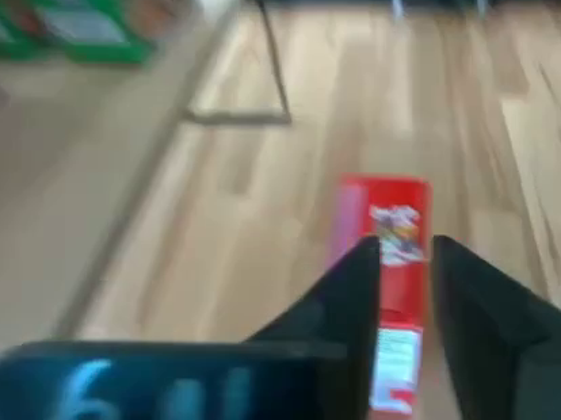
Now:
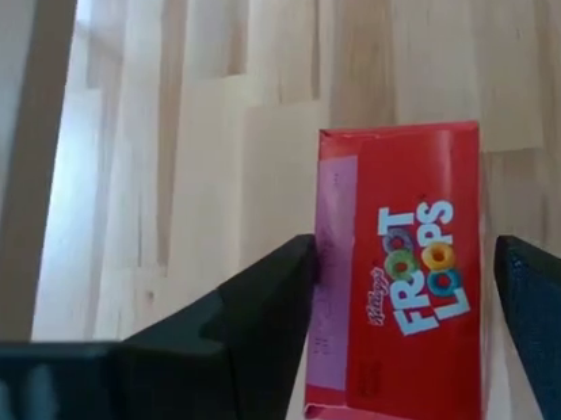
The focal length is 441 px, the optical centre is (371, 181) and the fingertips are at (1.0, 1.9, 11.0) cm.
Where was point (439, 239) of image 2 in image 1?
[405, 223]
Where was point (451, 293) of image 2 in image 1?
[410, 249]
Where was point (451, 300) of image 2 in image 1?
[410, 252]
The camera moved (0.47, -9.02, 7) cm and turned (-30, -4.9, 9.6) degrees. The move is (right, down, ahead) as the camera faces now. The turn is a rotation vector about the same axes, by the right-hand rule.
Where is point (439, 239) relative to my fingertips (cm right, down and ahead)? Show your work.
Same point in image 1: (405, 223)
Lens distortion: small
Corrected for the turn = (405, 223) rotated by (30, 4.9, -9.6) degrees = (435, -31)
Disparity in y = -31 - 239 = -270 px
Pixels from centre = -31 - 181 = -212 px
Depth = (focal length * move down - pixels from centre * move ahead) / disparity = (441 * (-9.02) - (-212) * 7) / (-270) = (-3977.82 - (-1484)) / (-270) = -2493.82 / (-270) = 9.2 cm
Right of the camera = (x - centre x) * depth / focal length = (439 - 371) * 9.2 / 441 = 1.4 cm
Down from the camera = (y - centre y) * depth / focal length = (239 - 181) * 9.2 / 441 = 1.2 cm
Offset = (right, down, depth) - fingertips = (1.4, 1.2, 9.2) - (1.0, 1.9, 11.0) = (0.4, -0.7, -1.8) cm
Is that point where the fingertips would close? maybe
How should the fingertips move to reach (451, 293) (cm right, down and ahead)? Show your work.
Same point in image 1: (410, 249)
Lens distortion: small
Corrected for the turn = (410, 249) rotated by (30, 4.9, -9.6) degrees = (444, -2)
Disparity in y = -2 - 293 = -295 px
Pixels from centre = -2 - 181 = -183 px
Depth = (focal length * move down - pixels from centre * move ahead) / disparity = (441 * (-9.02) - (-183) * 7) / (-295) = (-3977.82 - (-1281)) / (-295) = -2696.82 / (-295) = 9.1 cm
Right of the camera = (x - centre x) * depth / focal length = (451 - 371) * 9.1 / 441 = 1.7 cm
Down from the camera = (y - centre y) * depth / focal length = (293 - 181) * 9.1 / 441 = 2.3 cm
Offset = (right, down, depth) - fingertips = (1.7, 2.3, 9.1) - (1.0, 1.9, 11.0) = (0.7, 0.4, -1.9) cm
Is that point where the fingertips would close? yes
